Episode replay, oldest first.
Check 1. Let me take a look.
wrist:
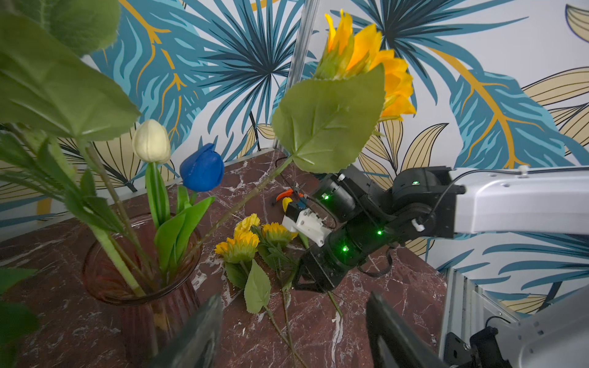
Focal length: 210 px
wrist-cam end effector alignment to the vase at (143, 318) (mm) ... left: 171, then down: 146
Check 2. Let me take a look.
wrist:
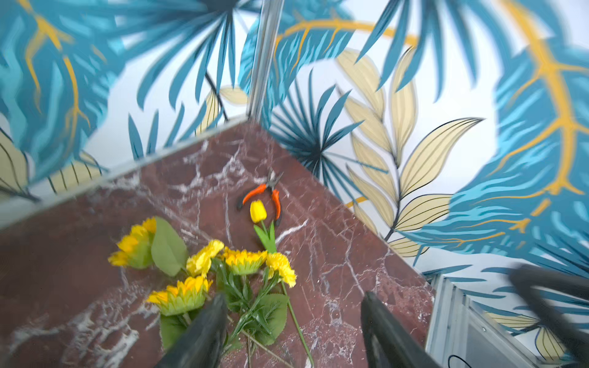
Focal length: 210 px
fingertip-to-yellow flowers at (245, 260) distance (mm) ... 301
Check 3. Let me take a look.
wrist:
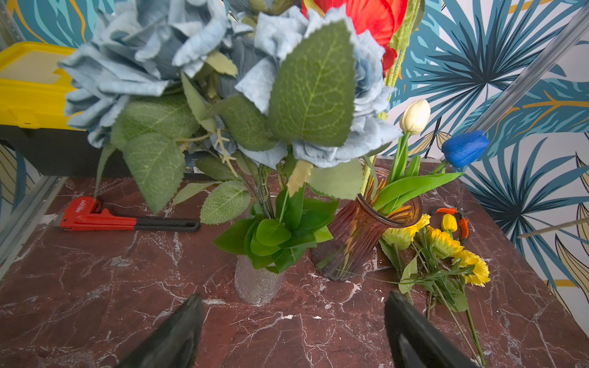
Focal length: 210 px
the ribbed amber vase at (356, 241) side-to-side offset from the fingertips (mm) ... right: 98
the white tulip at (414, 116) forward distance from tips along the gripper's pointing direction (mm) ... 229
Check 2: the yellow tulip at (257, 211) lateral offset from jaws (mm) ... left: 82
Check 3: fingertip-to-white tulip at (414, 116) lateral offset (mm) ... right: 166
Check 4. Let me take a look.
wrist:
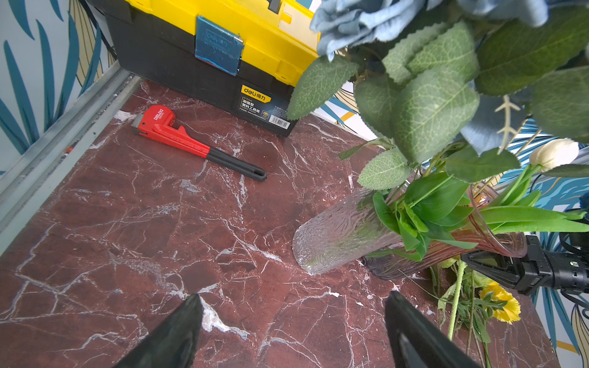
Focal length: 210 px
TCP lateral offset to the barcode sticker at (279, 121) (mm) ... left: 30
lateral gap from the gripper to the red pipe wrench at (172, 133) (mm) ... left: 202
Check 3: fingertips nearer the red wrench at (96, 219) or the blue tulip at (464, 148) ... blue tulip
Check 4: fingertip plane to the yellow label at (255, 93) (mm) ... 345
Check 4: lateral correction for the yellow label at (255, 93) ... left
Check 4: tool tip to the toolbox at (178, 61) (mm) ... 395
